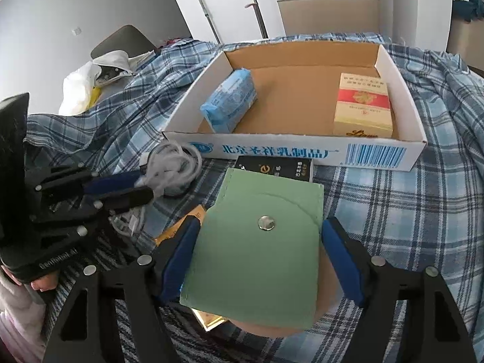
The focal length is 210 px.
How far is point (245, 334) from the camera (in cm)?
11.0
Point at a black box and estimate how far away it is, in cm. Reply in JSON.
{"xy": [276, 169], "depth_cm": 16.1}
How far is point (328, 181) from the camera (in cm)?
16.7
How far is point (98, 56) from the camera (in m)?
0.791
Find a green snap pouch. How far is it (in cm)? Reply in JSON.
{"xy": [260, 243], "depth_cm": 10.6}
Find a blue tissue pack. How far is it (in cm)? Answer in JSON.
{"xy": [230, 100], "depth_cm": 20.6}
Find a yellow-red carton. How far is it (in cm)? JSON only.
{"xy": [364, 105], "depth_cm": 17.4}
